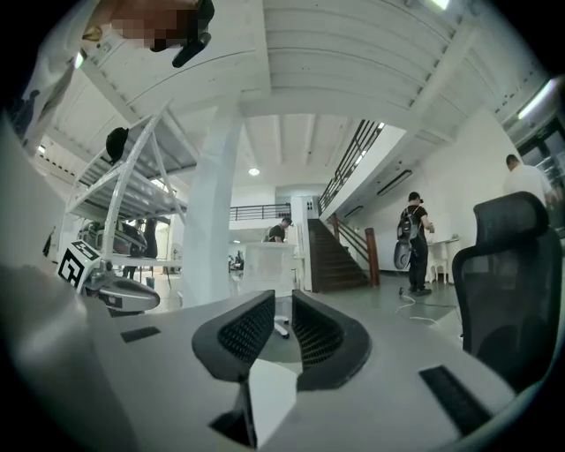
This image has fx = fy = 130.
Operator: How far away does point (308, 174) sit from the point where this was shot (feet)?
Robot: 18.8 ft.
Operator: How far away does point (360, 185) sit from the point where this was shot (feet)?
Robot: 8.8 ft.
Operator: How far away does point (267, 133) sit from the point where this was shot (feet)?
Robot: 13.9 ft.
